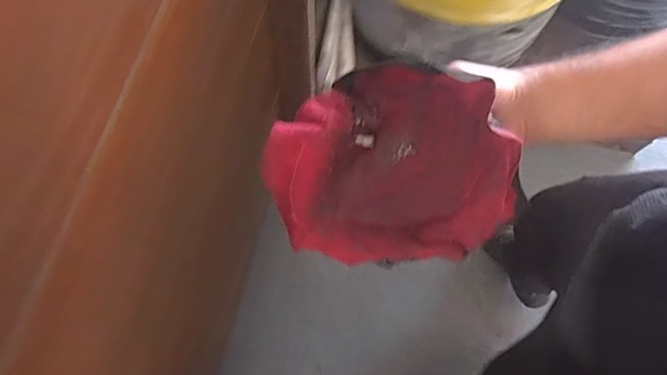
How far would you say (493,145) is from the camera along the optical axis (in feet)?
1.057

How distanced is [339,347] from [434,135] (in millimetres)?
1058

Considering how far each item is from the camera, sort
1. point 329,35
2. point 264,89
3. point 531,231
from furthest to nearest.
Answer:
point 329,35 → point 264,89 → point 531,231

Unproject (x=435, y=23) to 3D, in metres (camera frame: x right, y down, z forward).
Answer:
(0.248, -0.398, 1.128)

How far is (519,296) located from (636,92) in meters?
1.043

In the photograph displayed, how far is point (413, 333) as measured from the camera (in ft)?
4.225

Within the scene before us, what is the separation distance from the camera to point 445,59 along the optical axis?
3.947 ft

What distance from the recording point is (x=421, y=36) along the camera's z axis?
3.842ft

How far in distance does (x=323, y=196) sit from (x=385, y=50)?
3.248 feet

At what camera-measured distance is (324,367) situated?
4.093 feet

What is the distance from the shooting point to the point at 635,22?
4.492 feet

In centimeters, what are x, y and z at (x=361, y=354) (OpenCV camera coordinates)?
(7.8, 45.6, 126.6)

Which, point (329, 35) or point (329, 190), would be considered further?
point (329, 35)

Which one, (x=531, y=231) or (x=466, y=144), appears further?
(x=531, y=231)

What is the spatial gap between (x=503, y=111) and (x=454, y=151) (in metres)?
0.067

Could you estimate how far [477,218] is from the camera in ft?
1.132

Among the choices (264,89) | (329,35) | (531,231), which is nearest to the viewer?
(531,231)

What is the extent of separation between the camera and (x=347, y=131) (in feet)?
1.055

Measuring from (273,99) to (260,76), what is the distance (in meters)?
0.074

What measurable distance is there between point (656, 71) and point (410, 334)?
1.075 metres

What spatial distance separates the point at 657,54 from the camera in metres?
0.330

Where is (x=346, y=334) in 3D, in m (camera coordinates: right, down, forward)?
(0.037, 0.408, 1.288)
